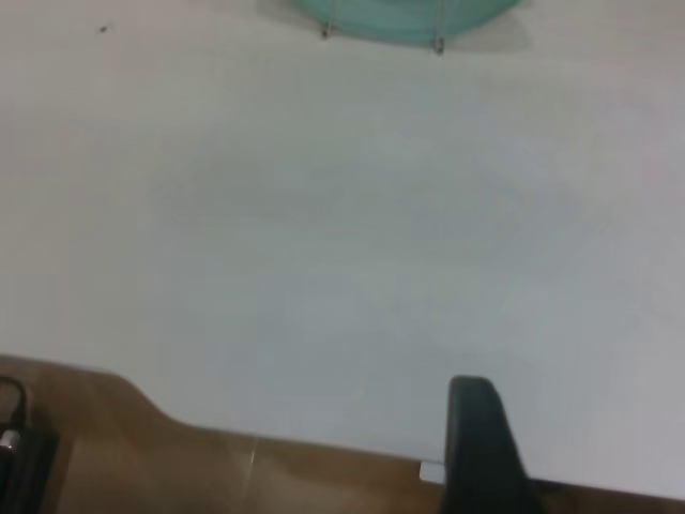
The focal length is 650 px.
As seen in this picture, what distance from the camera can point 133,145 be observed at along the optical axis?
1.509 feet

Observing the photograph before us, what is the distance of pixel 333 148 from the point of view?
1.510 ft

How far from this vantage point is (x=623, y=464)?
39.6 cm

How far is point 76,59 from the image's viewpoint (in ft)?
1.576

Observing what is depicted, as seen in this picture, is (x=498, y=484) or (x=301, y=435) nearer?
(x=498, y=484)

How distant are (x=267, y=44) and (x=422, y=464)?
1.038 ft

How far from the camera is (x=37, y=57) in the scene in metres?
0.481

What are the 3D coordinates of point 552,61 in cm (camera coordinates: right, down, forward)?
(15.9, -14.8, 48.3)

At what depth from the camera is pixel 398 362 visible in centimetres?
41.4

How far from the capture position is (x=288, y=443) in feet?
1.385

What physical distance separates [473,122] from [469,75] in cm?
3.9

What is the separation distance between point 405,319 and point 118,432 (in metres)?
0.849

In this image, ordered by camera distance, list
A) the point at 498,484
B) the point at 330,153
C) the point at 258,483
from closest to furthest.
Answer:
the point at 498,484, the point at 330,153, the point at 258,483

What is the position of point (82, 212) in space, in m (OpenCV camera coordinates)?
(-0.172, -0.034, 0.444)

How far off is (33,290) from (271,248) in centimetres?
15.6

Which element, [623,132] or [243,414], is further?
[623,132]

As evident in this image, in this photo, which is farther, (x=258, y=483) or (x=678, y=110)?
(x=258, y=483)

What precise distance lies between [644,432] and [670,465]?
0.077ft

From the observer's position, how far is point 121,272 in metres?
0.431

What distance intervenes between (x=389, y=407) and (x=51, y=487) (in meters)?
0.909

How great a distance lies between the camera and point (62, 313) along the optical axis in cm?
42.3

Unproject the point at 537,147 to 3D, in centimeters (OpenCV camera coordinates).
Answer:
(14.2, -8.1, 46.1)

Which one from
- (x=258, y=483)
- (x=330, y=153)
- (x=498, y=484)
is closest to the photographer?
(x=498, y=484)
